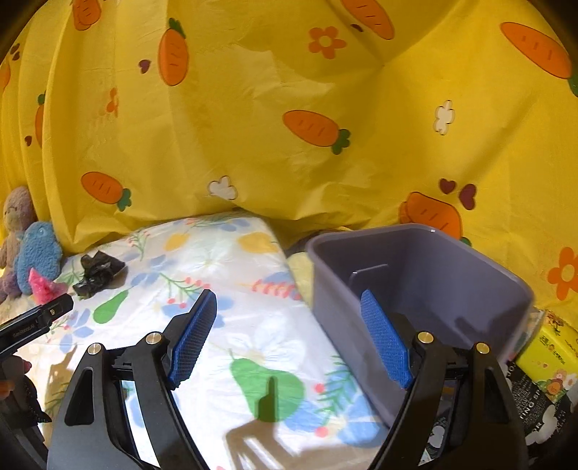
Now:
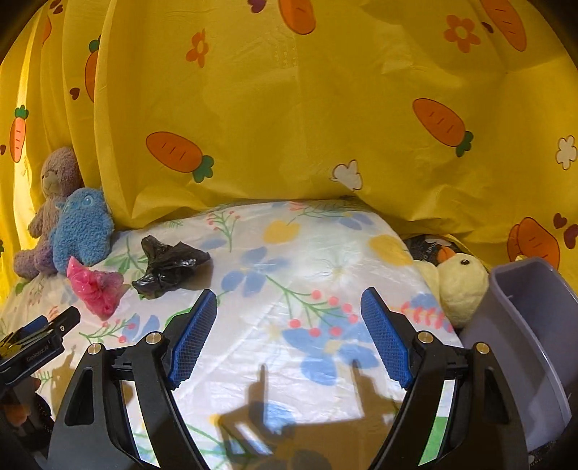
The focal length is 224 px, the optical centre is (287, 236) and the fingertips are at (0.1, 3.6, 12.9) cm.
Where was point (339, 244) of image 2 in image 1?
[213, 243]
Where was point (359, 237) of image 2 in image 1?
[230, 236]
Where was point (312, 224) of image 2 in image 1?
[198, 232]
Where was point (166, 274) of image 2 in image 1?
[95, 278]
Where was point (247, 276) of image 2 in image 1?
[148, 275]
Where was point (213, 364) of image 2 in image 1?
[113, 332]
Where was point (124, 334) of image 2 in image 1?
[68, 324]
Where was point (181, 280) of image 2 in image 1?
[105, 282]
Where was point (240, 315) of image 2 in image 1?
[138, 300]
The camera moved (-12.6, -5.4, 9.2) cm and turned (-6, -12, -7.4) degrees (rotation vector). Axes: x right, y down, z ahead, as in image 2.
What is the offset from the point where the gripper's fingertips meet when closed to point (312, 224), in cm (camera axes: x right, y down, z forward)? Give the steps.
Same point in image 1: (198, 232)
Lens distortion: too large to triangulate
Estimated depth ≈ 37.6 cm
Right of the camera = (x - centre x) × depth / focal length = (312 - 287) × 37.6 / 224 = 4.2 cm
Down from the camera = (y - centre y) × depth / focal length = (224 - 236) × 37.6 / 224 = -2.0 cm
From the fingertips = (right, down, depth) - fingertips = (4.2, -2.0, 37.6) - (0.1, 3.6, 12.9) = (4.1, -5.6, 24.7) cm
Between the fingers? no
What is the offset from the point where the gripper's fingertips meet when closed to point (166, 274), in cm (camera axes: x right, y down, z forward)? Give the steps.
Same point in image 1: (95, 278)
Lens distortion: large, but it has little effect on this depth
Without the rotation = (95, 278) rotated by (6, 12, 7.4) degrees = (164, 231)
Disparity in y = 231 - 274 = -43 px
Pixels from centre = 231 - 236 = -5 px
Depth = (focal length × move down - pixels from centre × move ahead) / disparity = (224 × (-5.4) - (-5) × 9.2) / (-43) = (-1209.6 - (-46)) / (-43) = -1163.6 / (-43) = 27.1 cm
Right of the camera ≈ -16.5 cm
Down from the camera ≈ 5.2 cm
From the fingertips = (right, down, depth) - fingertips = (-16.5, 5.2, 27.1) - (0.1, 3.6, 12.9) = (-16.6, 1.6, 14.2) cm
Between the fingers? no
